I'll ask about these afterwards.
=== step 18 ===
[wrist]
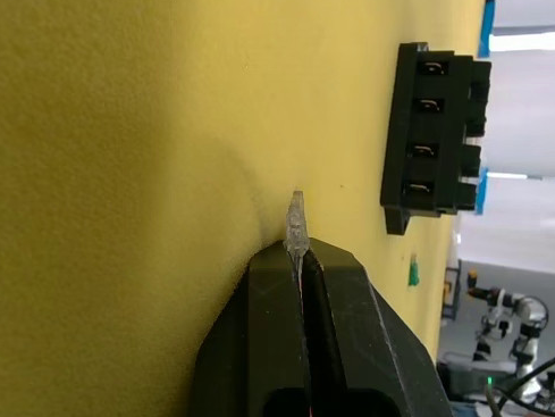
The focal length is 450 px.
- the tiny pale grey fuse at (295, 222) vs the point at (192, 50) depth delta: 2.0cm
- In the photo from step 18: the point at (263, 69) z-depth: 8.9cm
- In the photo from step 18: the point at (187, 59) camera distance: 7.0cm
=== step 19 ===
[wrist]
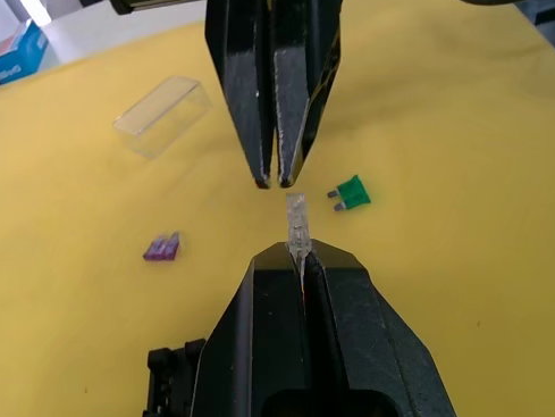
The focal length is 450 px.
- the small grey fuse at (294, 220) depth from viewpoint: 9.7cm
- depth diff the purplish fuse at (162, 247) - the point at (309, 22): 14.0cm
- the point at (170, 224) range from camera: 25.8cm
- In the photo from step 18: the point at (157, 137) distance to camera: 6.6cm
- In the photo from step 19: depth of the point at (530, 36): 27.9cm
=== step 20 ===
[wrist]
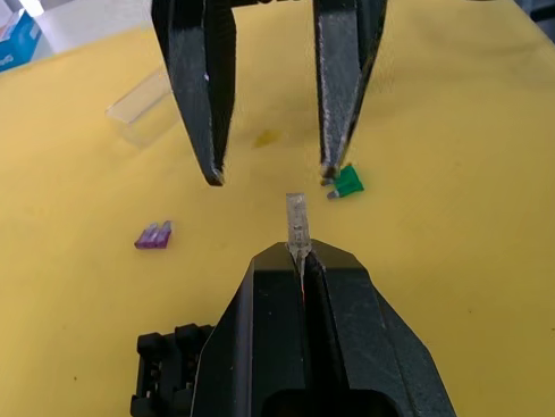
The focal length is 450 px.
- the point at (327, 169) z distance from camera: 10.0cm
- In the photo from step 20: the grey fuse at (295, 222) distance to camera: 9.6cm
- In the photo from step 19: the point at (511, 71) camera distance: 26.1cm
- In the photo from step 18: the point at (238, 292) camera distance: 8.1cm
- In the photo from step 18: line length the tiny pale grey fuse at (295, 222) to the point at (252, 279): 1.9cm
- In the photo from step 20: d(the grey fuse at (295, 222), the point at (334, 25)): 4.6cm
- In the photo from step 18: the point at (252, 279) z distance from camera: 7.6cm
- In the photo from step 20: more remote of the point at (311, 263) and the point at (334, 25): the point at (334, 25)
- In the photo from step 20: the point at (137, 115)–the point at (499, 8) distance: 25.2cm
